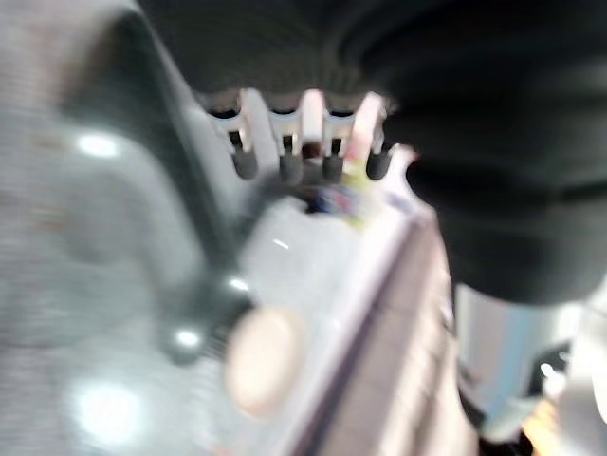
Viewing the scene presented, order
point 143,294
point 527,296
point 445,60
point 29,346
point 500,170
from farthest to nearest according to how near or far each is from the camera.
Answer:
1. point 143,294
2. point 29,346
3. point 527,296
4. point 500,170
5. point 445,60

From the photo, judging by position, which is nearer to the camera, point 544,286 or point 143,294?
point 544,286

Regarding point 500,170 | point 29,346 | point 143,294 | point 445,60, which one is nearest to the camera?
point 445,60

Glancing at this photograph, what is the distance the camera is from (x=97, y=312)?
0.676 metres

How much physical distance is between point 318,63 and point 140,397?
3.085 feet

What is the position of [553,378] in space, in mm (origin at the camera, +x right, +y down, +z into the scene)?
(87, 48, 107)

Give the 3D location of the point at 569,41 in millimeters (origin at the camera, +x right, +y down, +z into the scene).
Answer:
(31, -24, 35)

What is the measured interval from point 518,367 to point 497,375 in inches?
0.46

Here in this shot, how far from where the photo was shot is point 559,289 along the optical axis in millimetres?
75

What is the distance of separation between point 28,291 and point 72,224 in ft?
0.485

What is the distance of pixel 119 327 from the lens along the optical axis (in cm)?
71.6

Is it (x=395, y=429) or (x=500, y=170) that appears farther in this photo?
(x=395, y=429)

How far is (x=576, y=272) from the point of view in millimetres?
70

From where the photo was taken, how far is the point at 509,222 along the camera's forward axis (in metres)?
0.061

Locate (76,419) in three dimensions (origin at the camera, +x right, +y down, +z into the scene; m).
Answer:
(-0.516, 0.386, 0.660)

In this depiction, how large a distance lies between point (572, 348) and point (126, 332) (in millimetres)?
845

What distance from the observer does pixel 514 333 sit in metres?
0.098

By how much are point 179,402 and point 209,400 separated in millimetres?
108

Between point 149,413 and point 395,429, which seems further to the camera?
point 395,429

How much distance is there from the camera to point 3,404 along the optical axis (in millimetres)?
555

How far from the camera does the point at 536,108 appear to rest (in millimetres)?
33

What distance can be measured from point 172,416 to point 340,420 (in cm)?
89.5

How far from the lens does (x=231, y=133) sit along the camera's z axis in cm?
13.9
